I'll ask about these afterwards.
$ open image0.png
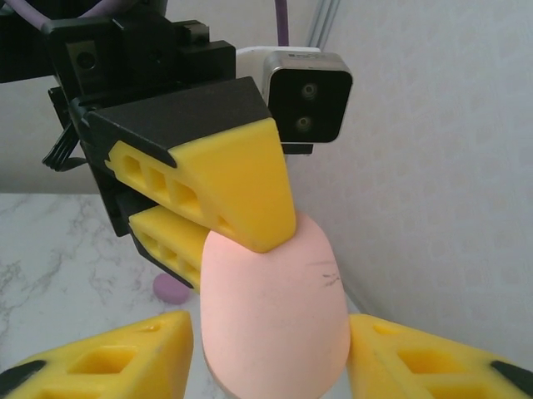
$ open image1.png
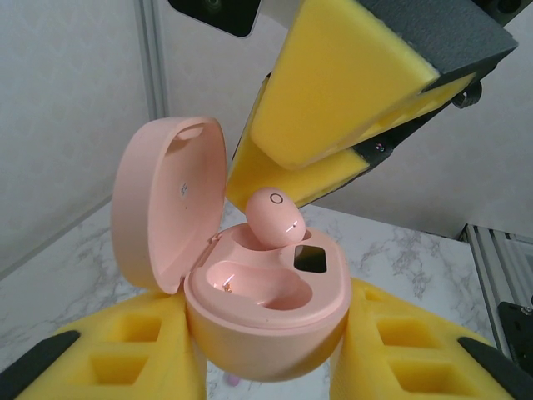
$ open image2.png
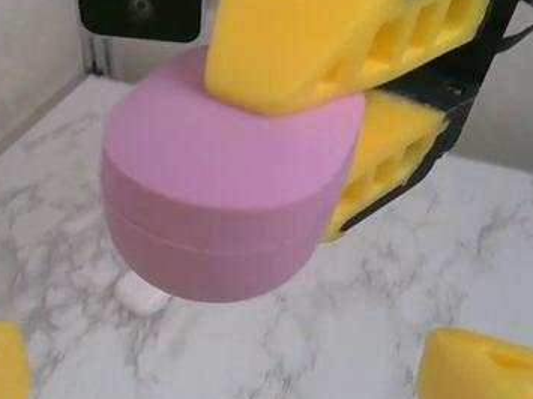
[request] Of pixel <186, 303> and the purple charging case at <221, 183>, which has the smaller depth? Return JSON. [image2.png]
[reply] {"value": "purple charging case at <221, 183>"}
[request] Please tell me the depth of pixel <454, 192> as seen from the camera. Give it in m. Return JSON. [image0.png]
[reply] {"value_m": 0.485}
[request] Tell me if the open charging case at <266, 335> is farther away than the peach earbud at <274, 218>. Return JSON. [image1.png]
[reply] {"value": false}
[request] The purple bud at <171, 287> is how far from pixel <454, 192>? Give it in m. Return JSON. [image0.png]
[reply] {"value_m": 0.459}
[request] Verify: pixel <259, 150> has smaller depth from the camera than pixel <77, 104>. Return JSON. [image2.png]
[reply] {"value": true}
